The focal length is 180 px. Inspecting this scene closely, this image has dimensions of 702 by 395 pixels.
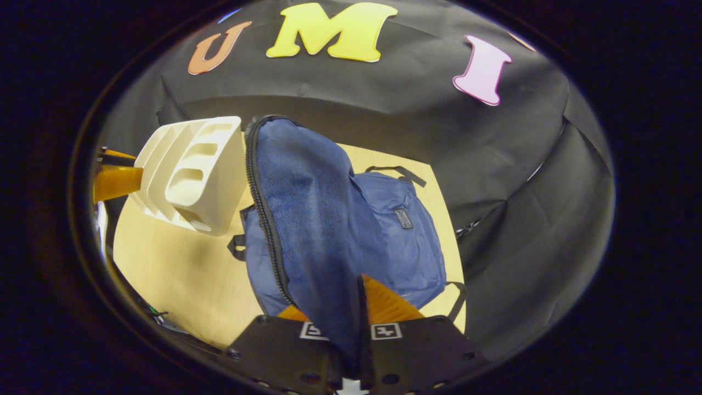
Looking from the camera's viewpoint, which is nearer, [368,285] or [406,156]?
[368,285]

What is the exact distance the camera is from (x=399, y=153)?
0.622 meters

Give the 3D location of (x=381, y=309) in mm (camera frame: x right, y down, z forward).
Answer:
(20, 62, 90)

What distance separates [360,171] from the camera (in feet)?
1.783

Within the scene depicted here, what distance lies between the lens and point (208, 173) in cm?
24.0

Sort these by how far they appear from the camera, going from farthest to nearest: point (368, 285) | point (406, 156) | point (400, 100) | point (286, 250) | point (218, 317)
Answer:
point (406, 156) → point (400, 100) → point (218, 317) → point (368, 285) → point (286, 250)

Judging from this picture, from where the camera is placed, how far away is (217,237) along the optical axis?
1.071 ft

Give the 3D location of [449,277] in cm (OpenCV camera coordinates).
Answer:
(24.9, 17.4, 36.7)

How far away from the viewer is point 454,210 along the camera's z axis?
28.96 inches

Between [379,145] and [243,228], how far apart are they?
20.82 inches

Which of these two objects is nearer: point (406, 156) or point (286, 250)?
point (286, 250)

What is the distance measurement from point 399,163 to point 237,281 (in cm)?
63.4

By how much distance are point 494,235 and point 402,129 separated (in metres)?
0.658

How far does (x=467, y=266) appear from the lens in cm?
72.4

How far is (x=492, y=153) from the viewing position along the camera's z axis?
0.490 m

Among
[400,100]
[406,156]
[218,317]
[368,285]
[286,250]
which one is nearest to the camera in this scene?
[286,250]

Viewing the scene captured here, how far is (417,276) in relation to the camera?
313 mm

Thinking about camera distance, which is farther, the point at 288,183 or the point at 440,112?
the point at 440,112

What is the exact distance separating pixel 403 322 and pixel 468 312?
0.871 meters

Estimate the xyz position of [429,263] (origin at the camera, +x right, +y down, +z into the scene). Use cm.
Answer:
(16.7, 11.3, 33.2)

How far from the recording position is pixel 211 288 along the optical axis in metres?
0.256

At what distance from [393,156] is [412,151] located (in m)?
0.074

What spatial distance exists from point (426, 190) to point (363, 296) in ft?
1.735
